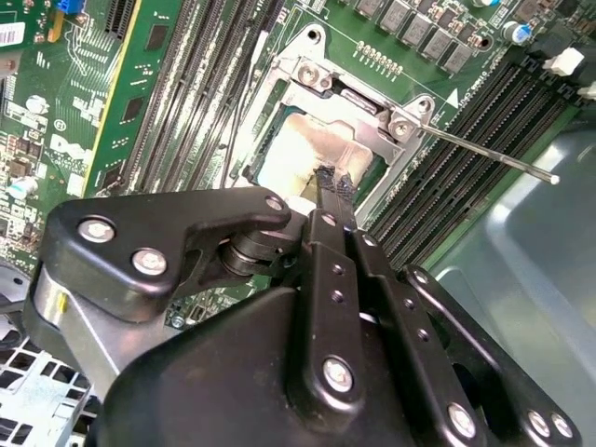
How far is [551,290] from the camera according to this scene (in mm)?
143

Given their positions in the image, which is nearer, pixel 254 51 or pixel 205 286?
pixel 205 286

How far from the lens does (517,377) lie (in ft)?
0.29

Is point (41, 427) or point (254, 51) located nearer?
point (254, 51)

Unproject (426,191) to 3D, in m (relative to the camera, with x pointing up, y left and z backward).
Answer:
(0.015, -0.064, -0.181)

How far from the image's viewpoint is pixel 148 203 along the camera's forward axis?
0.09 meters

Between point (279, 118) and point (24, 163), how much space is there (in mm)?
124

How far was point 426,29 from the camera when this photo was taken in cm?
13.8

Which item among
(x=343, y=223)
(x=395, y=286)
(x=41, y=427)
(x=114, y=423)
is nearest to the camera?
(x=114, y=423)

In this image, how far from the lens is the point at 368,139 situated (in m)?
0.16

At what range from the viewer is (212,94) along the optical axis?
15.6cm

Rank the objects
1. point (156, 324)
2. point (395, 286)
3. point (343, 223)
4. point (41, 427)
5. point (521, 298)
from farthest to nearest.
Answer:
point (41, 427)
point (521, 298)
point (343, 223)
point (395, 286)
point (156, 324)

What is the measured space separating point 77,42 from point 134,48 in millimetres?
44

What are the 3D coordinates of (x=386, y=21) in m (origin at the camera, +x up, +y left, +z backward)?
(0.075, -0.034, -0.138)

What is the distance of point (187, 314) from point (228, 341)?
16.6 cm

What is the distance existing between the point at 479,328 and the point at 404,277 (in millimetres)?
25

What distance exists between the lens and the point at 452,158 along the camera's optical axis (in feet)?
0.56

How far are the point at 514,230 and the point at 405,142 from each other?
6.7 cm

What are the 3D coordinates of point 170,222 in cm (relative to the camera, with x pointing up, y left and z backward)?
(0.0, 2.8, -8.4)

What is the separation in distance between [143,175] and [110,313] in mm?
119

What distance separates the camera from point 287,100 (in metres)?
0.15

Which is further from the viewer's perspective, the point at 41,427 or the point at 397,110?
the point at 41,427

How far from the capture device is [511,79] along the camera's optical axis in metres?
0.15
